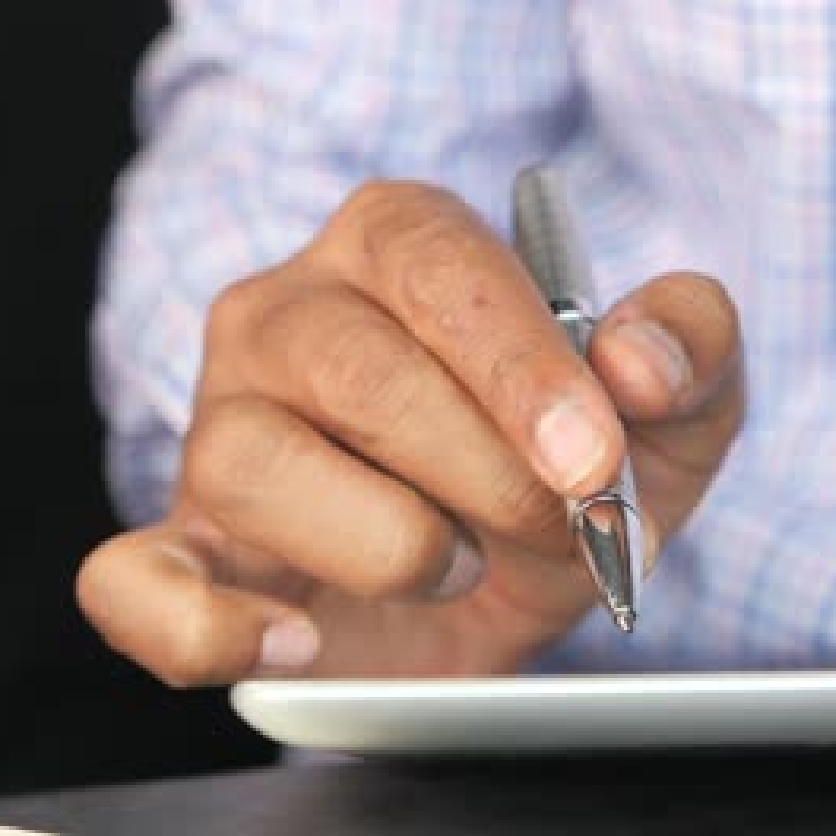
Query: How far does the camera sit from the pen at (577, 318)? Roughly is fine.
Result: 60 centimetres
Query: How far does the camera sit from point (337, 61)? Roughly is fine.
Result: 78 centimetres
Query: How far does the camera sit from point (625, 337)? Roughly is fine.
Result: 57 centimetres
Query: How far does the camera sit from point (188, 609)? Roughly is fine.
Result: 59 centimetres
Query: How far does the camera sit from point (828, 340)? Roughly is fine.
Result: 76 centimetres
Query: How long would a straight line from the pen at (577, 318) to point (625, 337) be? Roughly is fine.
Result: 3 centimetres
